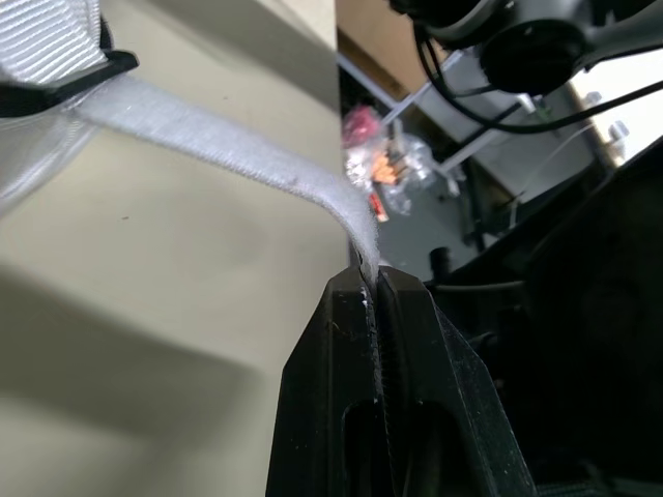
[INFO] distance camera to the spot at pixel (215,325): 133 mm.
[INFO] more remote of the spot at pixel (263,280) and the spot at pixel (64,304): The spot at pixel (263,280).
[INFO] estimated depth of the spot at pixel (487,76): 275 mm.
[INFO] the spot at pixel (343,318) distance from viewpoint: 71 mm.
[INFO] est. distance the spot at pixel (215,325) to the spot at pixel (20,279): 54 mm.
